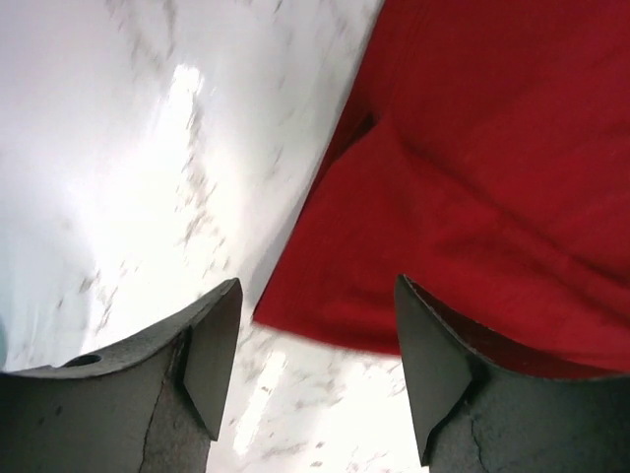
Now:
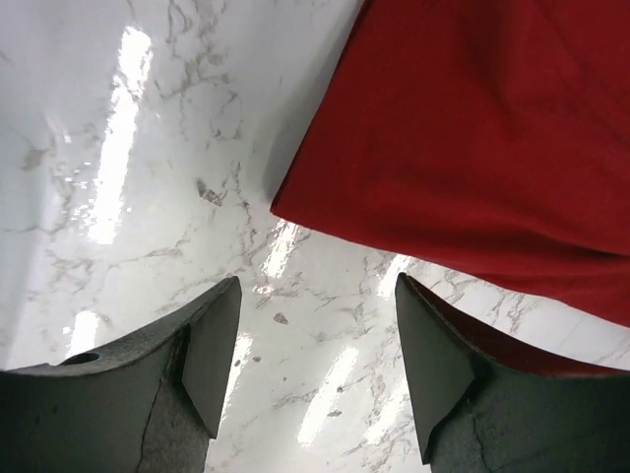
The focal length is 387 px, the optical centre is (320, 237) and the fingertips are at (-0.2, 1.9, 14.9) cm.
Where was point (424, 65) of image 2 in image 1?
[364, 218]
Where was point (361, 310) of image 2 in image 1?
[332, 385]
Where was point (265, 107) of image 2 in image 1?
[246, 247]
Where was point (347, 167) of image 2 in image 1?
[309, 287]
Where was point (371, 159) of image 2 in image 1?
[327, 282]
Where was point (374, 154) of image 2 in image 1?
[329, 278]
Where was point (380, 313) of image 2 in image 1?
[348, 387]
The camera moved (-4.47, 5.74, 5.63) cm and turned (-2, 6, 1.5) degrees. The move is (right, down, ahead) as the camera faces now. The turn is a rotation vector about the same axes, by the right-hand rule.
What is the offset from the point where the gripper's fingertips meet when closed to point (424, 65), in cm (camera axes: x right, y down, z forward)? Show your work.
Same point in image 1: (364, 218)
Lens distortion: small
With the camera's turn undone = (364, 218) rotated by (2, -6, -1.5) degrees = (323, 204)
Shift in y = 204 - 65 = 139 px
Pixels from centre = 204 - 237 = -33 px
Depth = (focal length · move down - pixels from centre · move ahead) / shift = (387 · 5.74 - (-33) · 5.63) / 139 = (2221.38 - (-185.79)) / 139 = 2407.17 / 139 = 17.3 cm
Right of the camera = (x - centre x) · depth / focal length = (424 - 320) · 17.3 / 387 = 4.6 cm
Down from the camera = (y - centre y) · depth / focal length = (65 - 237) · 17.3 / 387 = -7.7 cm
Offset = (right, down, depth) - fingertips = (4.6, -7.7, 17.3) - (-0.2, 1.9, 14.9) = (4.8, -9.6, 2.4) cm
Between the fingers? no
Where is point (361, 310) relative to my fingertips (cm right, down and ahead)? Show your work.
Same point in image 1: (332, 385)
Lens distortion: small
With the camera's turn undone = (332, 385) rotated by (2, -6, -1.5) degrees = (295, 370)
Shift in x = 295 - 361 = -66 px
Pixels from centre = 295 - 320 = -25 px
Depth = (focal length · move right - pixels from centre · move ahead) / shift = (387 · (-4.47) - (-25) · 5.63) / (-66) = (-1729.89 - (-140.75)) / (-66) = -1589.14 / (-66) = 24.1 cm
Right of the camera = (x - centre x) · depth / focal length = (361 - 320) · 24.1 / 387 = 2.6 cm
Down from the camera = (y - centre y) · depth / focal length = (310 - 237) · 24.1 / 387 = 4.5 cm
Offset = (right, down, depth) - fingertips = (2.6, 4.5, 24.1) - (-0.2, 1.9, 14.9) = (2.8, 2.6, 9.2) cm
Between the fingers? no
